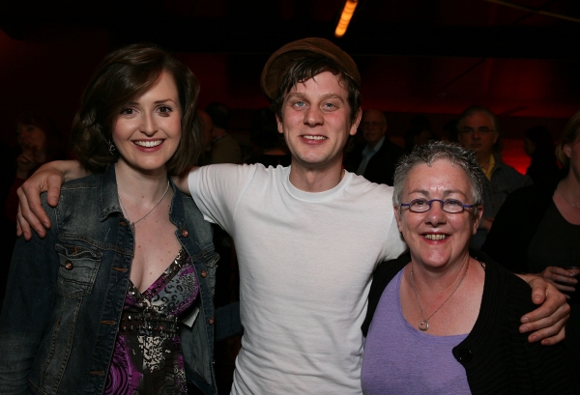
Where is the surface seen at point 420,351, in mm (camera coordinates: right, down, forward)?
(435, 511, 1791)

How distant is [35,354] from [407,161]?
4.71ft

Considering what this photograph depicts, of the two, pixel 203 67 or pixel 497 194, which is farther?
pixel 203 67

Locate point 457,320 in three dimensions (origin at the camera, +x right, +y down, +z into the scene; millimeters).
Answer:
(562, 411, 1805)

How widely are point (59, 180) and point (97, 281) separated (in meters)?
0.38

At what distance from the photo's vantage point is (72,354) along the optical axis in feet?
5.89

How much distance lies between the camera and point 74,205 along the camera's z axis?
189 centimetres

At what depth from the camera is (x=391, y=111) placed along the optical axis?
1164cm

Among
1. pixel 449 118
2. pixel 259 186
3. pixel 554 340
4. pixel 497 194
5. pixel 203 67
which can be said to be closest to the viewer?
pixel 554 340

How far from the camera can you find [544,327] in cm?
169

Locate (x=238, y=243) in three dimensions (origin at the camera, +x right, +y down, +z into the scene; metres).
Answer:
(-0.20, 0.18, 2.04)

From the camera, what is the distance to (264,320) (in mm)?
1931

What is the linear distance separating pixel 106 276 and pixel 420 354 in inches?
43.2

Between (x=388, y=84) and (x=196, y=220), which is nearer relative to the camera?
(x=196, y=220)

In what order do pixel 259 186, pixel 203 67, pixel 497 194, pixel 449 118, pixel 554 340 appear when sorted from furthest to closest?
pixel 449 118 > pixel 203 67 > pixel 497 194 > pixel 259 186 > pixel 554 340

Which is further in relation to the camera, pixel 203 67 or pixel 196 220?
pixel 203 67

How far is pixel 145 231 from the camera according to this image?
2037 mm

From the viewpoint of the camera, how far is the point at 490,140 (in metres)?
4.13

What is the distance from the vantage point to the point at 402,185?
190cm

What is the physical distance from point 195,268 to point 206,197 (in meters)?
0.29

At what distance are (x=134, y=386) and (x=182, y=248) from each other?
52cm

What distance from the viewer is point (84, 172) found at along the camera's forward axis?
2107 mm

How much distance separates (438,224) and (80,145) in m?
1.32
